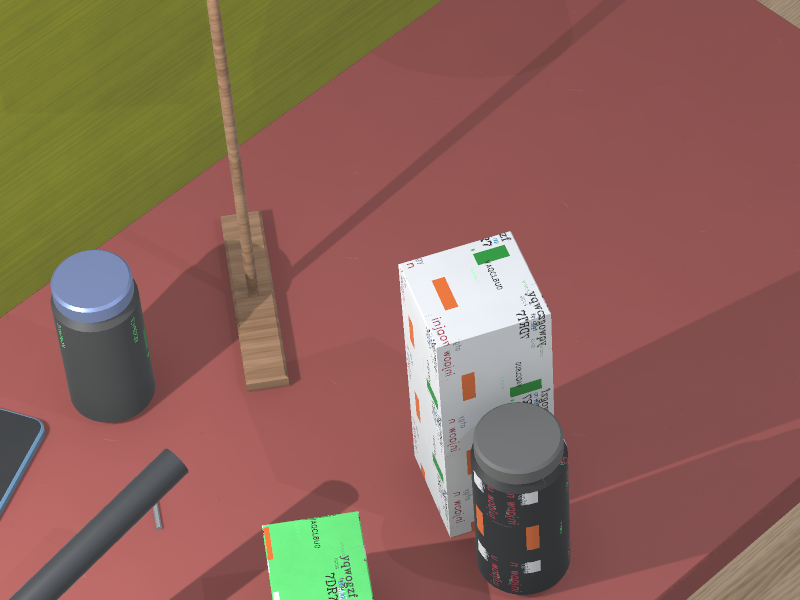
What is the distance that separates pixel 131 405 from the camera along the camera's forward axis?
2.311 metres

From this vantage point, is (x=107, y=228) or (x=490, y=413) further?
(x=107, y=228)

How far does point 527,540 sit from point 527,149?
1.348 ft

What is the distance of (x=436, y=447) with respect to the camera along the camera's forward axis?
86.45 inches

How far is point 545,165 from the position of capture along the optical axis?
96.80 inches

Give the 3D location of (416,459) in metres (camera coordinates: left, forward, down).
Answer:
(-0.011, 2.289, 0.110)

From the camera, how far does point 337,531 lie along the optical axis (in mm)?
2162

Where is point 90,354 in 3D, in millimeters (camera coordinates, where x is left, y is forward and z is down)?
(211, 2261, 37)

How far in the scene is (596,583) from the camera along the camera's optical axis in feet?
7.273

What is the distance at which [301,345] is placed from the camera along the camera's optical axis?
7.748 ft

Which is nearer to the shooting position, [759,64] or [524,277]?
[524,277]

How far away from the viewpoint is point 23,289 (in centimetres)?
273.5

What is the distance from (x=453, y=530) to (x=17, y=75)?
575 mm

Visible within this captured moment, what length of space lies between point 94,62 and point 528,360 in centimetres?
64.2

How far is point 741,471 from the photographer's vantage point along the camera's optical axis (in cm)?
226.9

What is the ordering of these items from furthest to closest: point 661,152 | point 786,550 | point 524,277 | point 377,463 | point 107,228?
point 786,550
point 107,228
point 661,152
point 377,463
point 524,277

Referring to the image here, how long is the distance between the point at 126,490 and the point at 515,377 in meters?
0.262
